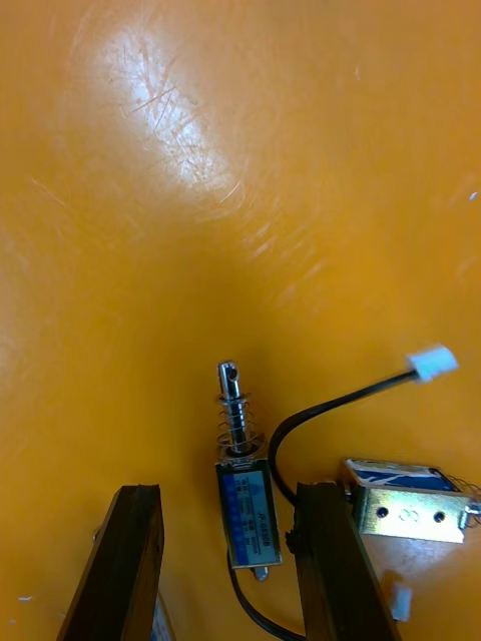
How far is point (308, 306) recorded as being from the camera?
0.354 feet

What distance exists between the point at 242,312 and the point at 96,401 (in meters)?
0.05

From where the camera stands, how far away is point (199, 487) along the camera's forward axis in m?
0.12

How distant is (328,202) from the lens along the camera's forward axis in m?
0.10

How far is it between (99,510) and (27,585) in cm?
3.4

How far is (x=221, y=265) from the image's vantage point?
4.16 inches

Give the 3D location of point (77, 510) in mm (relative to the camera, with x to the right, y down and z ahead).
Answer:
(-45, 59, 115)

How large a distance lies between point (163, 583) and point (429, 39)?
17.0 cm

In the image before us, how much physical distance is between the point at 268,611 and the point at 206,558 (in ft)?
0.09

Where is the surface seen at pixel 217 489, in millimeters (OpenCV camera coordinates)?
(-4, 53, 116)

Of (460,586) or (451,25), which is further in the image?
(460,586)

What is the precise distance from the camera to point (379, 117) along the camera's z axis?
0.10 meters

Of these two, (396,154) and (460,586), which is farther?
(460,586)

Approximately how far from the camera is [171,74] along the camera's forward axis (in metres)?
0.10

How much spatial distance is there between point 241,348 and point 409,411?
0.172ft

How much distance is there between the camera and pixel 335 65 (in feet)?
0.32

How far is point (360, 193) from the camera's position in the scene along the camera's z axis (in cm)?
10.4

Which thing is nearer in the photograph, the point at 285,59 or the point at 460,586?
the point at 285,59

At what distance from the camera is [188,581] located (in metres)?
0.12

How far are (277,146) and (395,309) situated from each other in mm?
54

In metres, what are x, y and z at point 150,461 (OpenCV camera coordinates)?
(-0.023, 0.044, 0.114)
